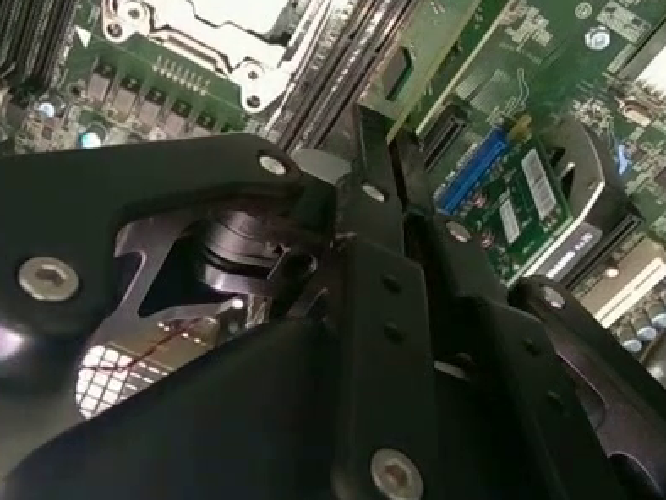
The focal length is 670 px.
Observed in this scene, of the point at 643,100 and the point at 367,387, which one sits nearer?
the point at 367,387

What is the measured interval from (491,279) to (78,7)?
0.19 meters

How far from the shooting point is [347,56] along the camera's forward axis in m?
0.23

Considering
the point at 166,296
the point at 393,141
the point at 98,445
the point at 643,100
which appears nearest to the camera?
the point at 98,445

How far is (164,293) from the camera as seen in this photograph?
105 millimetres

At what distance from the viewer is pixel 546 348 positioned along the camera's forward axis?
10.0cm

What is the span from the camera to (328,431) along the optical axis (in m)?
0.07

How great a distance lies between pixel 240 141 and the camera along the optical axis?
0.402 feet

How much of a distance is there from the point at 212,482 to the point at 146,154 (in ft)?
0.18

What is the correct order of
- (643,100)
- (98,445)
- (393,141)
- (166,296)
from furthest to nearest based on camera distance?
(643,100) → (393,141) → (166,296) → (98,445)

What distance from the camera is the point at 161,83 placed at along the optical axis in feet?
0.81

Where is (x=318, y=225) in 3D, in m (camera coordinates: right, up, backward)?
(-0.003, 0.005, -0.125)

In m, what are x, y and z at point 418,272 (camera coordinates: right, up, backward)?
(0.013, -0.003, -0.105)

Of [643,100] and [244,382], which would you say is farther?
[643,100]

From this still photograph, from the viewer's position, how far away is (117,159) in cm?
9.7

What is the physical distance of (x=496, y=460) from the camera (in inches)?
3.37

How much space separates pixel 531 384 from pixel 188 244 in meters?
0.06

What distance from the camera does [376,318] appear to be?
0.09 metres

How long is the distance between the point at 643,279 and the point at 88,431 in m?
0.25

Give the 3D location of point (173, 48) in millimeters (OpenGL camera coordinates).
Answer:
(-57, 72, -233)

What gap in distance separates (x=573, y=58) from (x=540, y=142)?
3.6 cm

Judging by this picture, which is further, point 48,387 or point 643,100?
point 643,100
